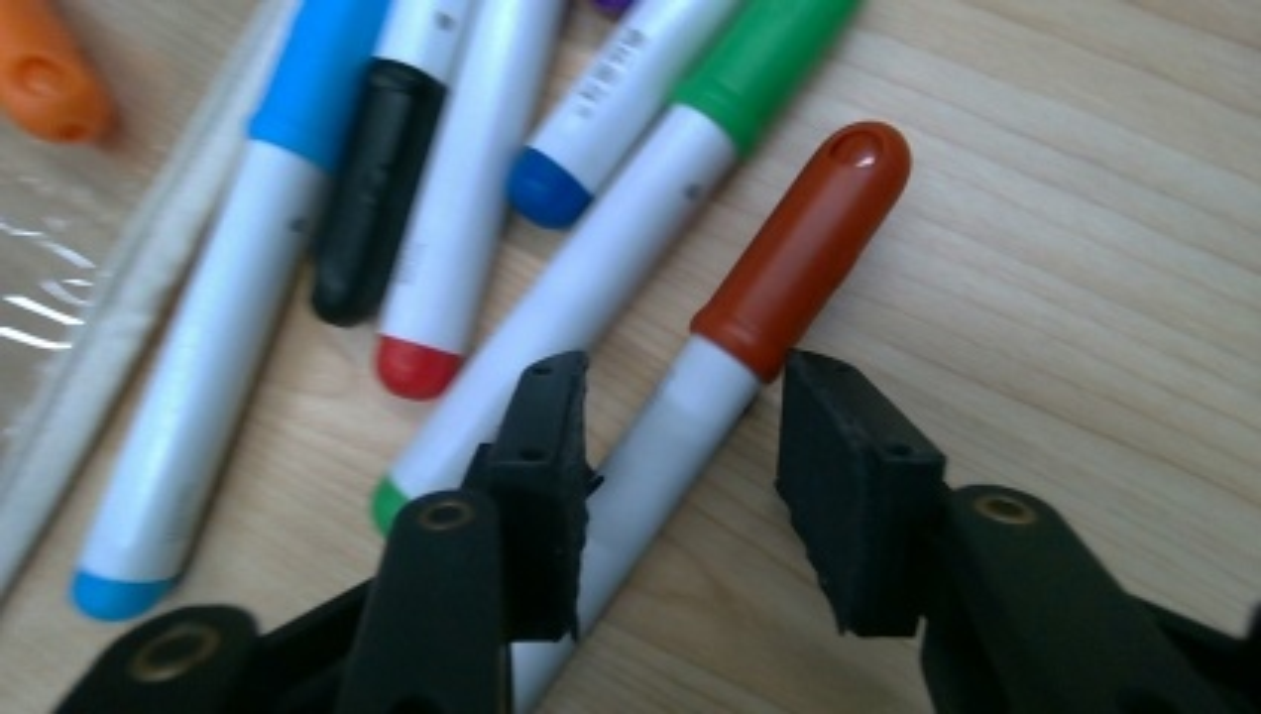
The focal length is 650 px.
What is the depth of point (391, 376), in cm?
11.3
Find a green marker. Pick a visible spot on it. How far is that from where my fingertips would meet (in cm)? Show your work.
Where the fingertips would meet: pixel (680, 394), depth ≈ 11.2 cm
Green marker: pixel (733, 93), depth ≈ 10.8 cm
Forward = object depth − fingertip depth = 10.8 − 11.2 = -0.4 cm
Right of the fingertips ≈ 0.9 cm
Down from the fingertips ≈ -5.1 cm
Total distance = √(forward² + right² + down²) = √((-0.4)² + 0.9² + (-5.1)²) = 5.2 cm
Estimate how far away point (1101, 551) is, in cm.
11.0
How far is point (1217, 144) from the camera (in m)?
0.113
